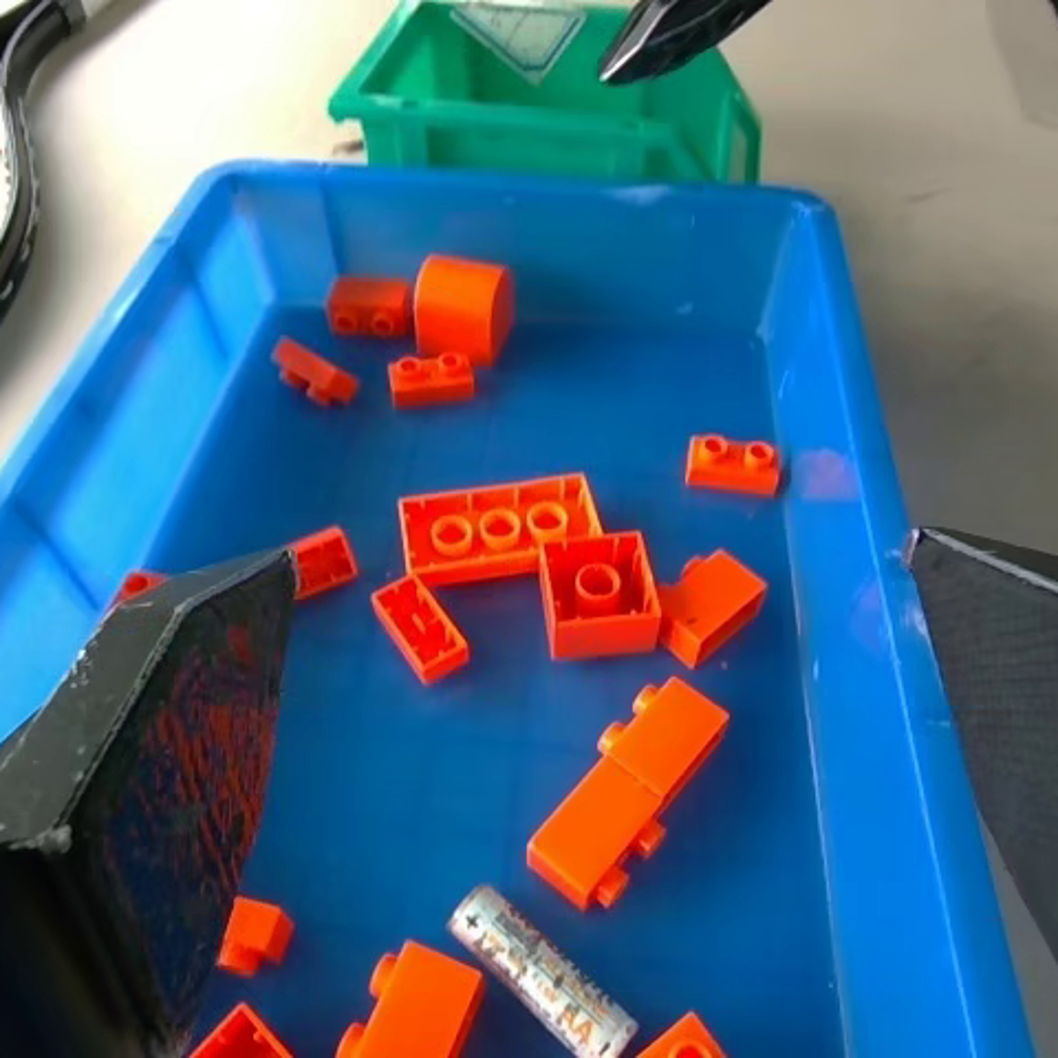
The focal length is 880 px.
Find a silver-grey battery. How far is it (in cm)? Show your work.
Pixel: (490, 926)
Edges: (521, 999), (563, 954)
Span in pixels = √((563 − 521)² + (999 − 954)²) = 62 px
Physical span ≈ 1.3 cm
Depth = focal length × physical span ÷ span in pixels = 880 × 1.3 ÷ 62 = 18.5 cm
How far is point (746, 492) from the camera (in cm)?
28.7
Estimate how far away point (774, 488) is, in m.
0.283
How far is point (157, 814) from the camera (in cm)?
6.5
